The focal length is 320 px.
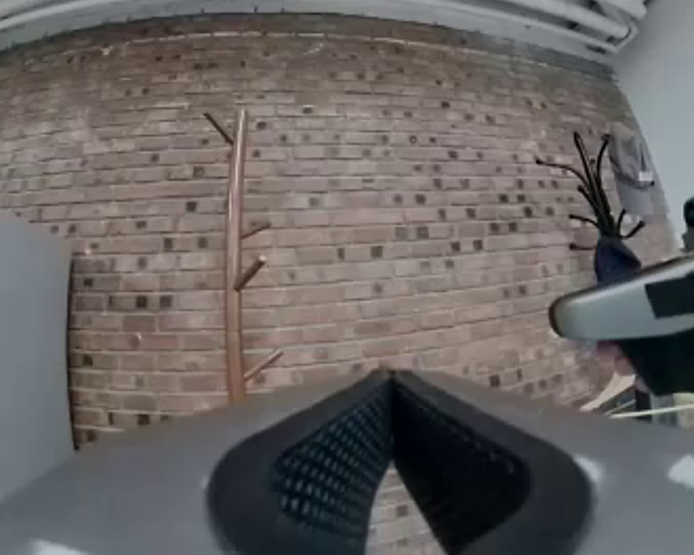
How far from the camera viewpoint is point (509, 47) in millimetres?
1196

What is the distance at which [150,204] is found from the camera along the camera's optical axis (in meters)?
0.938

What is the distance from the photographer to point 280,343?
3.057 ft

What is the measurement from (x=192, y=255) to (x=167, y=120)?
50.6 centimetres

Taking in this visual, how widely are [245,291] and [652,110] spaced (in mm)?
2219

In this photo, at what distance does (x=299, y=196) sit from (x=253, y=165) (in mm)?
191

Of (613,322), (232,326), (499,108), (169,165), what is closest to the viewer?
(613,322)

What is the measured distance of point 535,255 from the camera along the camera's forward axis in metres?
1.040

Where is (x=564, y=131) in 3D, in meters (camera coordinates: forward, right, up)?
(1.146, 1.004, 0.656)

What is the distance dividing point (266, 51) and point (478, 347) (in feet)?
4.449

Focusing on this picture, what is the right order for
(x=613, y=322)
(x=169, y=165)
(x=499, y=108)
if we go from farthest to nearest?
1. (x=499, y=108)
2. (x=169, y=165)
3. (x=613, y=322)

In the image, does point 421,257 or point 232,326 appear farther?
point 421,257

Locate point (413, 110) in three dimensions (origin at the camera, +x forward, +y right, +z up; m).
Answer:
(1.070, 0.243, 0.634)

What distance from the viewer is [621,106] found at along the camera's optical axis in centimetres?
124.9

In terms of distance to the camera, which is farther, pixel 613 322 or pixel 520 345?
pixel 520 345

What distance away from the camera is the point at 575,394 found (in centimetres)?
98.3

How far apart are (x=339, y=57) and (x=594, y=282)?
4.553 feet

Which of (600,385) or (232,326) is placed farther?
(600,385)

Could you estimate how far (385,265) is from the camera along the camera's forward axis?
98.5 centimetres

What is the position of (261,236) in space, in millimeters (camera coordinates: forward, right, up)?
(962, -262, 121)

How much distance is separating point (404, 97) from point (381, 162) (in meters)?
0.320

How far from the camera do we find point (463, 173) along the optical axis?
3.459ft

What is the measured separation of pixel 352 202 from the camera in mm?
1001
